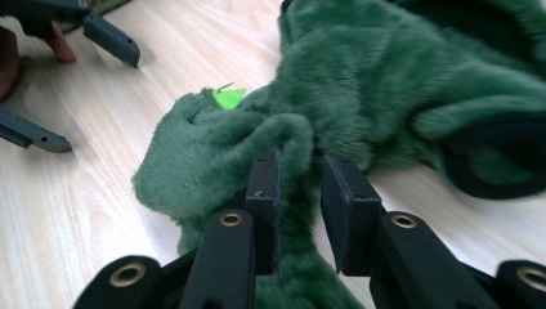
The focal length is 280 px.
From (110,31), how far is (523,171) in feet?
0.840

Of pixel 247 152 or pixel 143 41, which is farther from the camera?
pixel 143 41

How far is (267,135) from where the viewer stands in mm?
109

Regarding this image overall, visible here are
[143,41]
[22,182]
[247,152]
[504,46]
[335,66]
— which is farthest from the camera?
[143,41]

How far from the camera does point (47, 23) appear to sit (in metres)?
0.210

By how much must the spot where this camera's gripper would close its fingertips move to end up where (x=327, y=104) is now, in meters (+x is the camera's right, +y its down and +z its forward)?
(0.018, -0.030, 0.022)

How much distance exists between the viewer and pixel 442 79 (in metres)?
0.118

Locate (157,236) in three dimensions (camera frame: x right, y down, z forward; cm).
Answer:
(-6.3, 4.5, 15.3)

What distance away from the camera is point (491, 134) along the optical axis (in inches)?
4.29

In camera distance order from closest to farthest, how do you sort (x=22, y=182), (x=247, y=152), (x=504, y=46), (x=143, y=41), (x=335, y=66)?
1. (x=247, y=152)
2. (x=335, y=66)
3. (x=504, y=46)
4. (x=22, y=182)
5. (x=143, y=41)

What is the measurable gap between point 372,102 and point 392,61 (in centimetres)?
2.0

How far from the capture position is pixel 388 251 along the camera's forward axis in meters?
0.061

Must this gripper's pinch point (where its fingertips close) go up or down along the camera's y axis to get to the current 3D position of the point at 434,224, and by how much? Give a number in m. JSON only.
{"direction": "down", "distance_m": 0.028}

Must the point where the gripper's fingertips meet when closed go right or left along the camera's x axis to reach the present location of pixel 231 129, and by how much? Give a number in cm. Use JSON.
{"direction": "left", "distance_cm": 2.6}

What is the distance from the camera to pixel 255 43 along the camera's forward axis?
0.220m

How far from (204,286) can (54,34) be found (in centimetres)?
26.5

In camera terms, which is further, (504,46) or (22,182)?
(22,182)

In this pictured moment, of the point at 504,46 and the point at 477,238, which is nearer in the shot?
the point at 477,238

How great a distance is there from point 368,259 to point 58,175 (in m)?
0.199

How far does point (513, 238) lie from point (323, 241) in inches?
3.51

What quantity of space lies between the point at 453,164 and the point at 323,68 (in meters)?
0.074

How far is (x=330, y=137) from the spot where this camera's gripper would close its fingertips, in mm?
24

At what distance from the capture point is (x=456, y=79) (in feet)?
0.379

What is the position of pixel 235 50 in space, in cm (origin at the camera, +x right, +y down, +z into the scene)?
(-2.9, -8.1, 21.9)

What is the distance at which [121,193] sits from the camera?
16.9cm

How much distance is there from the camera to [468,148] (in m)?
0.117

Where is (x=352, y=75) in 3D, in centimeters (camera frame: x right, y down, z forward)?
(3.8, -3.7, 13.3)
